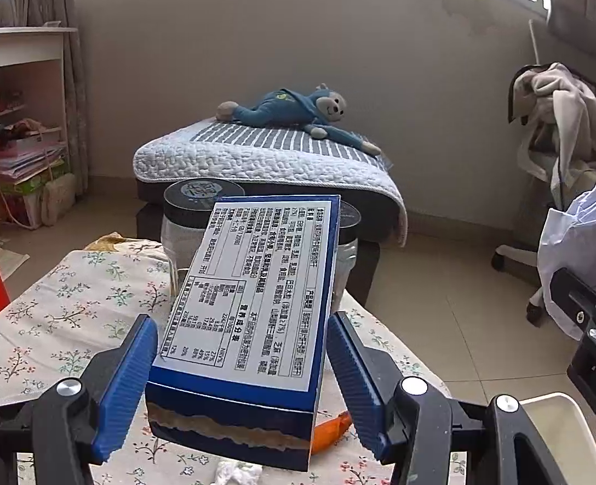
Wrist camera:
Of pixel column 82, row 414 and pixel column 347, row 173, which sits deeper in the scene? pixel column 347, row 173
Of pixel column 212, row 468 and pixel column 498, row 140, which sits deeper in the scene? pixel column 498, row 140
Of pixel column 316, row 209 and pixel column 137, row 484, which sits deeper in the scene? pixel column 137, row 484
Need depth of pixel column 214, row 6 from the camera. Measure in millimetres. 954 mm
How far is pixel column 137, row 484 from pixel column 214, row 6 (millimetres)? 1287 mm
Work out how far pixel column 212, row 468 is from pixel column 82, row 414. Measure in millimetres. 248 mm
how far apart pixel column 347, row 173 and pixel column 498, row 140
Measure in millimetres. 945 mm
